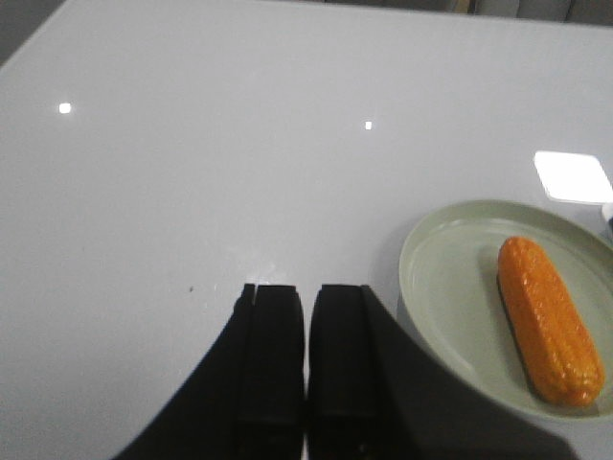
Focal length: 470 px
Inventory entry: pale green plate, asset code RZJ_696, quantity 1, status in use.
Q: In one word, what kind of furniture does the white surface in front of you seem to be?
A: Table
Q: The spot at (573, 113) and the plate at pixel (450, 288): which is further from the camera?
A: spot at (573, 113)
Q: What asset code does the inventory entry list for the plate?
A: The plate's asset code is RZJ_696.
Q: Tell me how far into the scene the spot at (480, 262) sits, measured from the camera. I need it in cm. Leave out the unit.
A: 40.5
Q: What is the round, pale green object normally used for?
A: Serving or holding food
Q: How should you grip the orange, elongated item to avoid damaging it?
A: Gently, across its narrow middle
